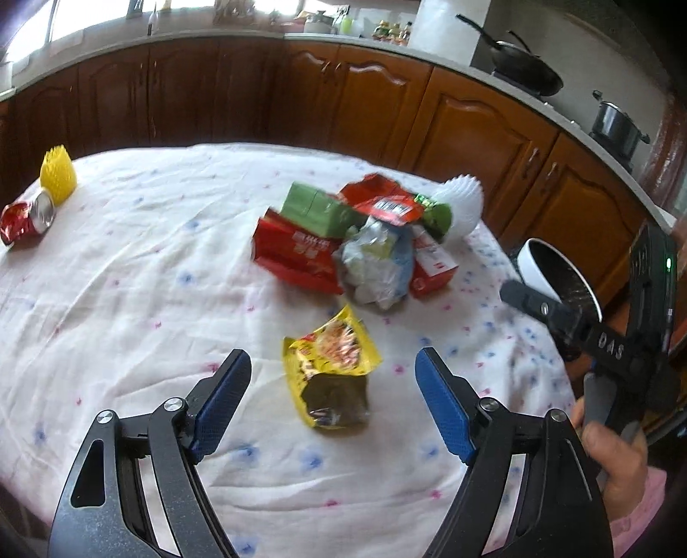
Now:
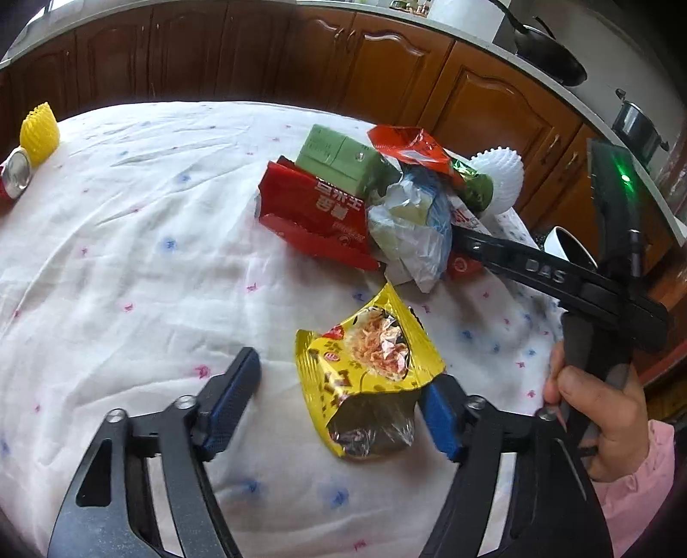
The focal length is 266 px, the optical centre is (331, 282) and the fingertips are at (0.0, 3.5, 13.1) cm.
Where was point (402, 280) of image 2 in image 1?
[368, 299]
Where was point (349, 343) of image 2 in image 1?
[319, 344]
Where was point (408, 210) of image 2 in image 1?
[374, 247]
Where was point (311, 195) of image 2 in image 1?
[289, 243]
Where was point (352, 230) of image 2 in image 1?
[322, 265]
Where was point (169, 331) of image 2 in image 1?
[190, 341]
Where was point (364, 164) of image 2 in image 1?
[330, 214]
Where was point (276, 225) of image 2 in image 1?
[267, 264]
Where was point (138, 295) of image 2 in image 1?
[165, 316]
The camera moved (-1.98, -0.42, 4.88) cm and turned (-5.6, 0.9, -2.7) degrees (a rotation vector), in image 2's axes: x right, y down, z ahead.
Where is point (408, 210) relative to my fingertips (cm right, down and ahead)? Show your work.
Match in image 1: (374, 247)
Lens distortion: too large to triangulate
Depth by eye ≈ 13.7 cm
Right of the camera ≈ 4.2 cm
Down from the camera ≈ -3.9 cm
Offset = (right, down, depth) − fingertips = (4.2, -3.9, 13.7) − (0.0, 3.5, 13.1) = (4.2, -7.4, 0.6) cm
Is that point where the fingertips would close? no
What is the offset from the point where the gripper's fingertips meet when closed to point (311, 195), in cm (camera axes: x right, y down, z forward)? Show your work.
Match in image 1: (289, 243)
Lens distortion: small
Corrected for the turn = (289, 243) rotated by (5.6, -0.9, 2.7) degrees = (286, 214)
Parallax in x = 286 − 311 = -25 px
Pixels from centre = 286 − 331 = -45 px
Depth = (focal length × move right − pixels from centre × move ahead) ÷ parallax = (266 × (-1.98) − (-45) × 4.88) ÷ (-25) = (-526.68 − (-219.6)) ÷ (-25) = -307.08 ÷ (-25) = 12.3 cm
Right of the camera ≈ -1.0 cm
Down from the camera ≈ -4.2 cm
Offset = (right, down, depth) − fingertips = (-1.0, -4.2, 12.3) − (0.0, 3.5, 13.1) = (-1.0, -7.7, -0.8) cm
Is that point where the fingertips would close? no
